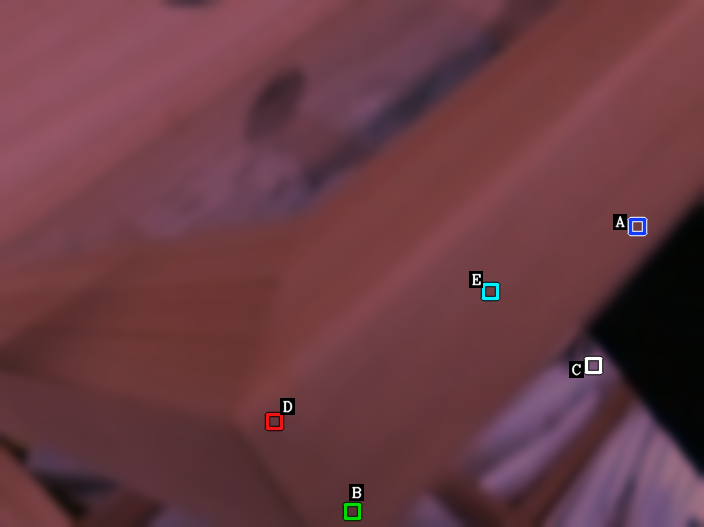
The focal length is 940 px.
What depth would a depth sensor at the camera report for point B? 0.067 m
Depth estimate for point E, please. 0.071 m
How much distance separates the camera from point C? 0.240 m
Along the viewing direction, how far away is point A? 0.079 m
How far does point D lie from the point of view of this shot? 0.063 m
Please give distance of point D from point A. 0.035 m
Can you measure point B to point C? 0.183 m
